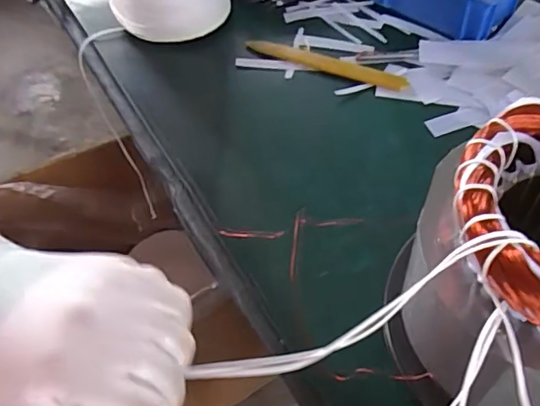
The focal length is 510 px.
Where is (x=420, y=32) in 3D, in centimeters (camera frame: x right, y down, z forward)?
(16.4, -18.1, 54.9)

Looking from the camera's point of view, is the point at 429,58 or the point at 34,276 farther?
the point at 429,58

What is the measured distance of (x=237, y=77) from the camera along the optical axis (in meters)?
0.527

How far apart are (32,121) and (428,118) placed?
4.962 feet

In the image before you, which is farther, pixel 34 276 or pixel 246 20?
pixel 246 20

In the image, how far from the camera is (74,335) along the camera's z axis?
24.1 centimetres

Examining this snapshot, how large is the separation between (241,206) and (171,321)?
0.514 feet

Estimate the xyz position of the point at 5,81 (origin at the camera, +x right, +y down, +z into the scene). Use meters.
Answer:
(-0.797, -0.360, 1.830)

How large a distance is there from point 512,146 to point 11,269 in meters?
0.260

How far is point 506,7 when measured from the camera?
1.740ft

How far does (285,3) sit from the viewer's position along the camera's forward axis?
23.37 inches

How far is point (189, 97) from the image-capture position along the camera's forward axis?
51.9 cm

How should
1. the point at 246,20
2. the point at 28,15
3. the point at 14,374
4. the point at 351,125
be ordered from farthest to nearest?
1. the point at 28,15
2. the point at 246,20
3. the point at 351,125
4. the point at 14,374

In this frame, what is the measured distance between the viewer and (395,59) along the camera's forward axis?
1.705ft

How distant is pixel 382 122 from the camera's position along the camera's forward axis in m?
0.466

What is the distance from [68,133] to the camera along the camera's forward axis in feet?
5.463

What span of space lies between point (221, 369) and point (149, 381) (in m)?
0.042

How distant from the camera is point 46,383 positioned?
23.6cm

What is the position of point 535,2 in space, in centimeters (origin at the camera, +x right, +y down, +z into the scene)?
(30.3, -22.7, 56.3)

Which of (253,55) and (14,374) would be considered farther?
(253,55)

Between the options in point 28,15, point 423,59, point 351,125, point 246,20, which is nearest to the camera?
point 351,125

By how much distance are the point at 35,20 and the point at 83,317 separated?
1955 mm

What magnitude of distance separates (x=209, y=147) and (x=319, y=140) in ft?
0.316
